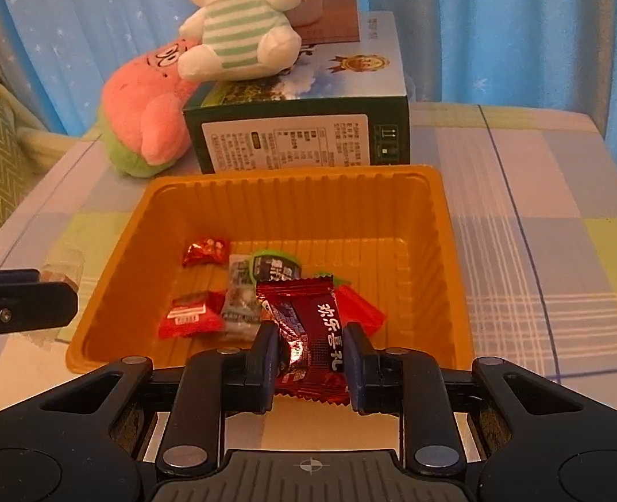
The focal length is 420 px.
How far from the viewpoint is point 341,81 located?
1.189ft

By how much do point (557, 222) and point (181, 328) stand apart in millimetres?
366

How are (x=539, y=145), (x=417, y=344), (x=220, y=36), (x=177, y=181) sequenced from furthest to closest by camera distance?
(x=539, y=145), (x=177, y=181), (x=220, y=36), (x=417, y=344)

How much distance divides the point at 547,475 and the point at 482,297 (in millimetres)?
315

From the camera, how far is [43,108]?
1.18m

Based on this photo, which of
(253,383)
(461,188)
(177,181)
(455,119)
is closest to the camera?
(253,383)

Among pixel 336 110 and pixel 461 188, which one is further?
pixel 461 188

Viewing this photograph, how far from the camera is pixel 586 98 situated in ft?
1.64

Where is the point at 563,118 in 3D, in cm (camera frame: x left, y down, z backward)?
(-36.1, -18.3, -51.1)

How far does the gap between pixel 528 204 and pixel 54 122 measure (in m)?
1.41

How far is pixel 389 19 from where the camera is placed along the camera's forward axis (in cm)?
49.3

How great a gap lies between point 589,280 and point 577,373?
3.83 inches

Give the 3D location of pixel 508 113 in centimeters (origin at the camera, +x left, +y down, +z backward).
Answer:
(-27.9, -18.8, -53.0)

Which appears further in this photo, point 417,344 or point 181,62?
point 181,62

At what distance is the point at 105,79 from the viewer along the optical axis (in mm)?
1008

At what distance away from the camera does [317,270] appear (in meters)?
0.39

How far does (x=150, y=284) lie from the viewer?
14.42 inches

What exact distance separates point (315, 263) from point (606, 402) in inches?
11.10

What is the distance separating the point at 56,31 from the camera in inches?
36.67

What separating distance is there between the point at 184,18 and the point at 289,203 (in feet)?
1.77

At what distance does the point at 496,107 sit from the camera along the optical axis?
0.54 metres

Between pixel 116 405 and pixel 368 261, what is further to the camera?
pixel 368 261

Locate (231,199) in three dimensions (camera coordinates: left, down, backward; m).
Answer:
(0.072, -0.048, -0.399)
